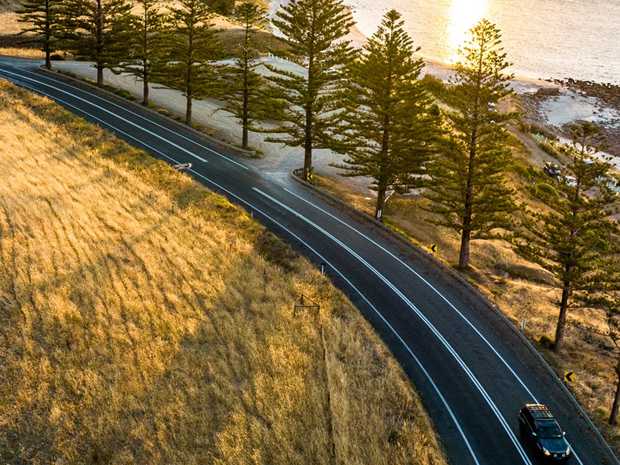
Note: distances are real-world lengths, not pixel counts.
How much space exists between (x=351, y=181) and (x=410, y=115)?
35.3 feet

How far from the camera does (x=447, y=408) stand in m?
27.0

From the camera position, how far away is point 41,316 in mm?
20817

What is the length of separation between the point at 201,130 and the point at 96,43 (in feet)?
51.6

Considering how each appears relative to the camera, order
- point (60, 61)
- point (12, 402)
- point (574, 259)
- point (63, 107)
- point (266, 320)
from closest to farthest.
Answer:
1. point (12, 402)
2. point (266, 320)
3. point (574, 259)
4. point (63, 107)
5. point (60, 61)

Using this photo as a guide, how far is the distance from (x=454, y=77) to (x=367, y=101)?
4498cm

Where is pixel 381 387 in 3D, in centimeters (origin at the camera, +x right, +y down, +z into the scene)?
(265, 628, 2602)

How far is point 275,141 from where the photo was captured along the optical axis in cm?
4633

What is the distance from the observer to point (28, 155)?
34279 millimetres

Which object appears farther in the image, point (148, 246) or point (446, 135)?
point (446, 135)

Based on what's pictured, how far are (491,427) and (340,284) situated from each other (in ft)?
33.7

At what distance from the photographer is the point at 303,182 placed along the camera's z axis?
152 feet

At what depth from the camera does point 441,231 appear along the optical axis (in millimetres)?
46000

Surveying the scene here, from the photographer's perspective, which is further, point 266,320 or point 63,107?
point 63,107

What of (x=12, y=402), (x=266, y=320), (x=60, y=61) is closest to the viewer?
(x=12, y=402)

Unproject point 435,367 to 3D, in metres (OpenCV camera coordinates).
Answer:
(5.36, 6.02, 29.17)

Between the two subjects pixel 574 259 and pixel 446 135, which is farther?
pixel 446 135

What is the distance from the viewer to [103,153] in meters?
40.1

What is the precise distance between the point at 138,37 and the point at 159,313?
39151mm

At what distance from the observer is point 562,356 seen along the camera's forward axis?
110 ft

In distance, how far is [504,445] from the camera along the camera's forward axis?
26.0 metres

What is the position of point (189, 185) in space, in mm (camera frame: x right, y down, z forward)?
(-8476, -3259, 39366)

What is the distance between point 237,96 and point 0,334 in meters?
40.5
